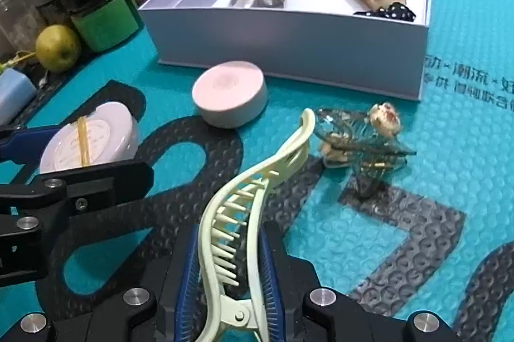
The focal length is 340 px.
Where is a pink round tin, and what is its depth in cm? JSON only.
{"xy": [229, 93], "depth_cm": 22.1}
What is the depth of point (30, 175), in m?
0.254
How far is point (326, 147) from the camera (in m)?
0.179
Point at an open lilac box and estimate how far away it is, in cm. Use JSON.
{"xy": [292, 38], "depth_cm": 21.8}
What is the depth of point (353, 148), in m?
0.164
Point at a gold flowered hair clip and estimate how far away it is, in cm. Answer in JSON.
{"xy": [364, 143], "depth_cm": 16.4}
